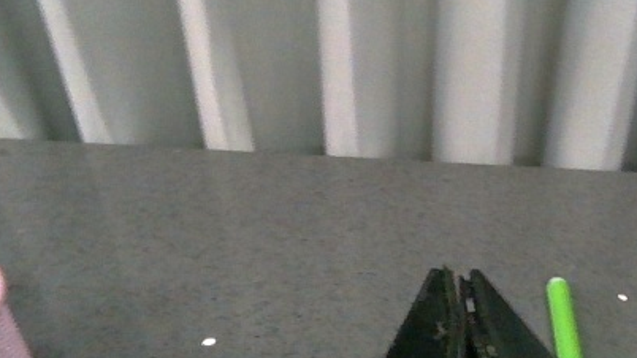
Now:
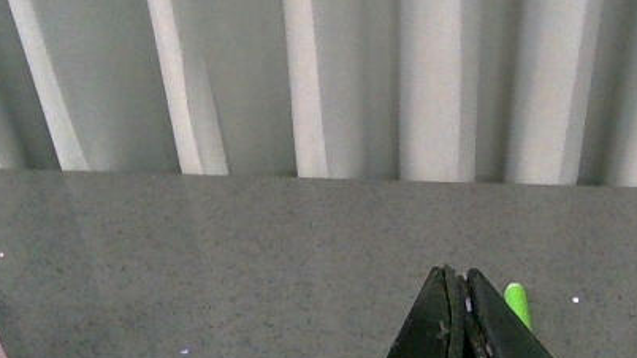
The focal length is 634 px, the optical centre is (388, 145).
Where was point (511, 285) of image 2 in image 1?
[553, 279]
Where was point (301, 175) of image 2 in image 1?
[331, 153]
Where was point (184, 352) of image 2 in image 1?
[209, 342]
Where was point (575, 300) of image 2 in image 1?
[622, 297]
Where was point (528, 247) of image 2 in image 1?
[570, 238]
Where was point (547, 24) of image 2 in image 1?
[598, 0]
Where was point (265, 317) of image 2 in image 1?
[293, 306]
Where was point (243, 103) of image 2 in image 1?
[271, 78]
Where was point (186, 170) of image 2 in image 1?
[210, 145]
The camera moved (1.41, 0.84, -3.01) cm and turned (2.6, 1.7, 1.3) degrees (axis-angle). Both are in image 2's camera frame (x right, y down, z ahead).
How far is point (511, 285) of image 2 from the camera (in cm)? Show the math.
Match in image 1: (553, 279)
Lens distortion: small
Without the rotation = (553, 279) rotated by (-2.6, -1.7, -1.3) degrees = (538, 305)
Parallax in x = 538 - 511 = 27 px
Pixels from centre = 538 - 388 = 150 px
Depth = (focal length × move right - pixels from centre × move ahead) / parallax = (634 × 1.41 - 150 × (-3.01)) / 27 = (893.94 - (-451.5)) / 27 = 1345.44 / 27 = 49.8 cm
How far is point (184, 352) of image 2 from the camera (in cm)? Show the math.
Match in image 1: (209, 342)
Lens distortion: small
Without the rotation = (209, 342) rotated by (-2.6, -1.7, -1.3) degrees = (191, 380)
Parallax in y = 380 - 352 = 28 px
Pixels from centre = 380 - 145 = 235 px
Depth = (focal length × move down - pixels from centre × move ahead) / parallax = (634 × 0.84 - 235 × (-3.01)) / 28 = (532.56 - (-707.35)) / 28 = 1239.91 / 28 = 44.3 cm
